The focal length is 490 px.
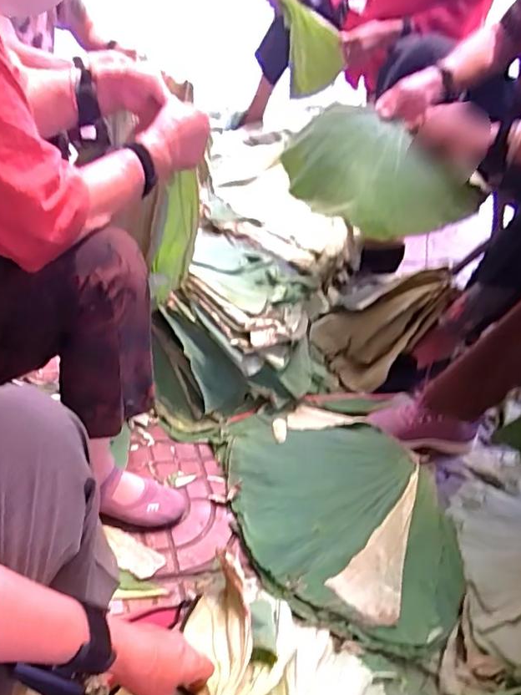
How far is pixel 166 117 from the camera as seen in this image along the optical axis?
0.785 m

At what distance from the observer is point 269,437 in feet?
3.321

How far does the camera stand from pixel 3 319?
0.638 m

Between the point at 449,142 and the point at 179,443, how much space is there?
2.562 feet

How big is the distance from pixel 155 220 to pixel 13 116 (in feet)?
1.016

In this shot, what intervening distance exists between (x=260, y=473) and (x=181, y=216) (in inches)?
18.61

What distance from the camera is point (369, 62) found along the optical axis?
1.858 meters

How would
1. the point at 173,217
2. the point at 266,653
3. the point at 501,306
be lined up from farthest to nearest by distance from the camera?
the point at 501,306 > the point at 173,217 > the point at 266,653

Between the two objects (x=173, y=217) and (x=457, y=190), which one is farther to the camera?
(x=457, y=190)

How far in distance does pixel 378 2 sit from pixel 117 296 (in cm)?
156.5

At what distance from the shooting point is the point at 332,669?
57.4 centimetres

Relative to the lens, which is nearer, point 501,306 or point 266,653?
point 266,653

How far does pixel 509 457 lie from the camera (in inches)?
44.11

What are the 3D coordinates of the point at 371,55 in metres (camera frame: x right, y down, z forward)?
(0.260, -0.762, 1.824)

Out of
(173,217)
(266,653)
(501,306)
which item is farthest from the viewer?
(501,306)

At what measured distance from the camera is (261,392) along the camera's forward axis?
41.63 inches

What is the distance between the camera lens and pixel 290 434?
1.019 m

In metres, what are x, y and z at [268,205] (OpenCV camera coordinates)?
(-0.012, -0.311, 1.411)

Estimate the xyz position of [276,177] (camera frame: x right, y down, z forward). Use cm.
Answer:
(0.6, -38.5, 147.1)

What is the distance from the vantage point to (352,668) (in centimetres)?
57.6

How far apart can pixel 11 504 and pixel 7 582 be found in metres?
0.070

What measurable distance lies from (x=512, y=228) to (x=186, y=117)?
0.652m
